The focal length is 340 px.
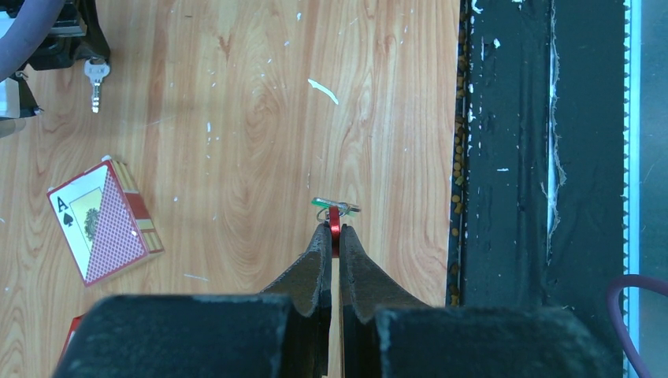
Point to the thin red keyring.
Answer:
(334,220)

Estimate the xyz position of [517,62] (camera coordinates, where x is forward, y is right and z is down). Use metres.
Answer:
(0.275, 0.145, -0.106)

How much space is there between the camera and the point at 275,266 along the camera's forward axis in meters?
0.29

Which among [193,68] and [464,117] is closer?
[464,117]

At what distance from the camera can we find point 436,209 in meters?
0.28

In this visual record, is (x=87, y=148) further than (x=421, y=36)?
Yes

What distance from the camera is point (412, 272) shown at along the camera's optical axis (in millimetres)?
276

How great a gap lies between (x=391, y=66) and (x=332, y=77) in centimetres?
5.1

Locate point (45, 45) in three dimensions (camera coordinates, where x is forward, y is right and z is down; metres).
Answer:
(0.206, -0.180, -0.090)

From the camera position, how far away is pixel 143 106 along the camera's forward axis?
0.31 metres

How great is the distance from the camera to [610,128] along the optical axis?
0.26m

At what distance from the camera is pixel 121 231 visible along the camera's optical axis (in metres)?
0.28

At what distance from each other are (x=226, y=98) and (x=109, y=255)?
165 mm

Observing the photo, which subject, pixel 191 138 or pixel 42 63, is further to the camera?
pixel 191 138

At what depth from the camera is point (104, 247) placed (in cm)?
28.3

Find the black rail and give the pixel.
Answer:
(504, 157)

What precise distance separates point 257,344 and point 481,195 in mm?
271

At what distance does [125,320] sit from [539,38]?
33.2cm

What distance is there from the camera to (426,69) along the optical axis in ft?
0.93
